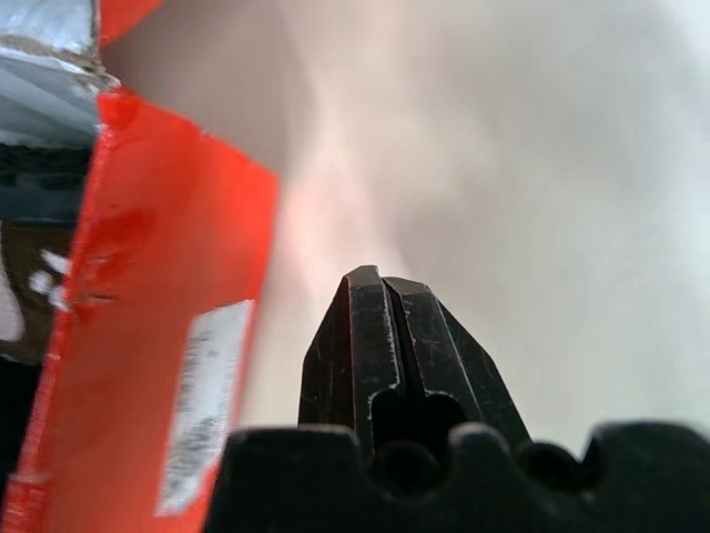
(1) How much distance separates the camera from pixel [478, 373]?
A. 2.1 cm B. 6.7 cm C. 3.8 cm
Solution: B
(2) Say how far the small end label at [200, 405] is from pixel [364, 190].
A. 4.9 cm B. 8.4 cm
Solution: B
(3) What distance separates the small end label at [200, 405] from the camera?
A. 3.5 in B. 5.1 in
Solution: B
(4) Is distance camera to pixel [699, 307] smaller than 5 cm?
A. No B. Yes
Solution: A
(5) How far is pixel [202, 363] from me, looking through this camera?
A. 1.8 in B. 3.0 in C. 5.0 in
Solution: C
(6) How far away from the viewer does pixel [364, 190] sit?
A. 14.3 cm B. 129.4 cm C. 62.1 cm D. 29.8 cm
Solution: A
